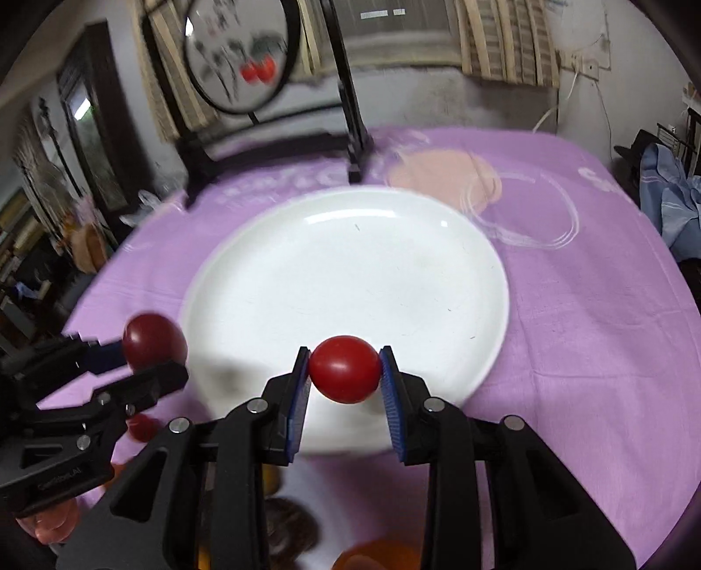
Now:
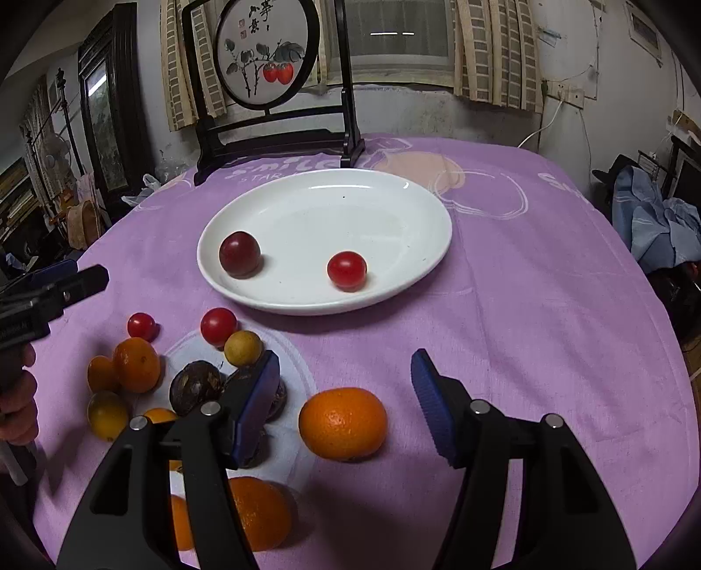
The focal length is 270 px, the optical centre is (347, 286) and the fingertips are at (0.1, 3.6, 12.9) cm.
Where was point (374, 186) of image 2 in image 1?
[397, 213]
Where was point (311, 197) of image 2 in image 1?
[318, 231]
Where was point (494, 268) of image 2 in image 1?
[554, 333]
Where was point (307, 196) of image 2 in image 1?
[314, 230]
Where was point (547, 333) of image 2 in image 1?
[607, 425]
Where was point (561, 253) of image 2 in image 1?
[620, 293]
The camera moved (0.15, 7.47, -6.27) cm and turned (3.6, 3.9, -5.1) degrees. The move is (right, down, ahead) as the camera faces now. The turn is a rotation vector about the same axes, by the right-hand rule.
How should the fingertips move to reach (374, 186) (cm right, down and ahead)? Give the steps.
Match in image 1: (397, 213)
Lens distortion: too large to triangulate
Depth by eye ≈ 33.0 cm
Right of the camera ≈ 3.6 cm
Down from the camera ≈ -12.9 cm
From the fingertips = (right, down, depth) − fingertips = (3.6, -12.9, 33.0) − (0.1, 3.6, 12.9) = (3.5, -16.5, 20.1) cm
Between the fingers? no
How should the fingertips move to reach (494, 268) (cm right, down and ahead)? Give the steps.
Match in image 1: (554, 333)
Lens distortion: too large to triangulate
Depth by eye ≈ 22.2 cm
Right of the camera ≈ 13.6 cm
Down from the camera ≈ -1.7 cm
From the fingertips = (right, down, depth) − fingertips = (13.6, -1.7, 22.2) − (0.1, 3.6, 12.9) = (13.5, -5.3, 9.3) cm
Between the fingers? no
